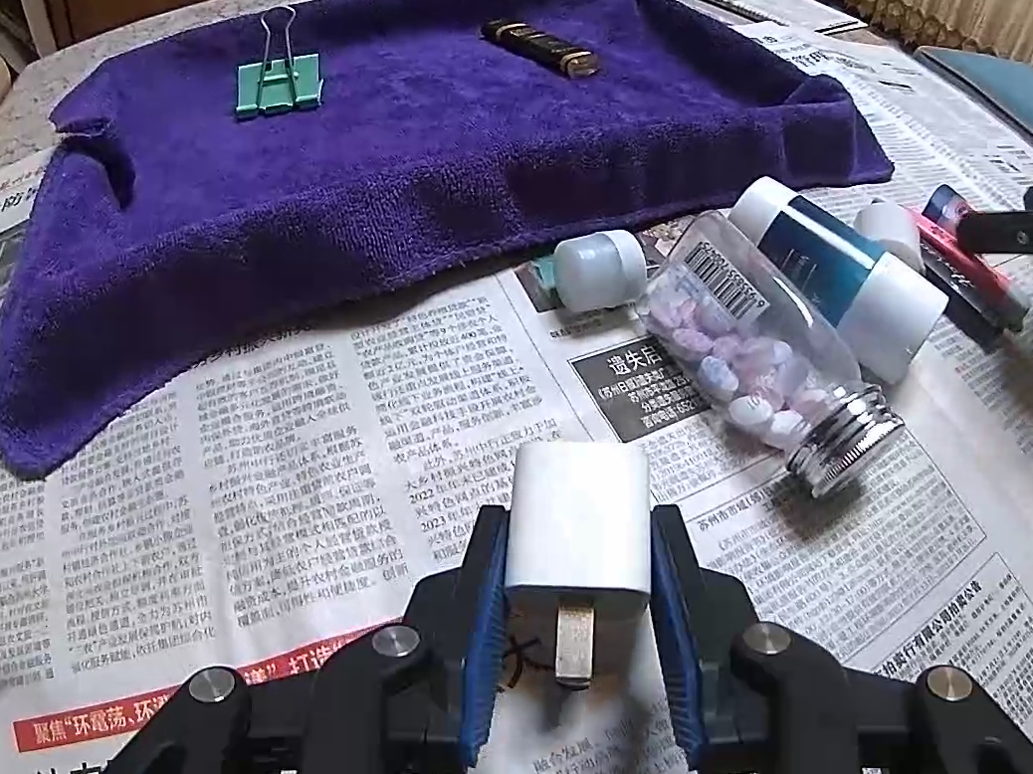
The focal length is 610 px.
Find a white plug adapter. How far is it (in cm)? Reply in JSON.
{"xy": [578, 559], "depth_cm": 9.9}
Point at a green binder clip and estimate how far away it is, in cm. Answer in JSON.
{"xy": [286, 84], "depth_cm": 24.1}
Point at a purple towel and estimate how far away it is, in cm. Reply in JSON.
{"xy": [186, 232], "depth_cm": 13.8}
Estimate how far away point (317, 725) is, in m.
0.06
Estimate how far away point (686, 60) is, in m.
0.32
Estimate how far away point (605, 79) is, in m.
0.29
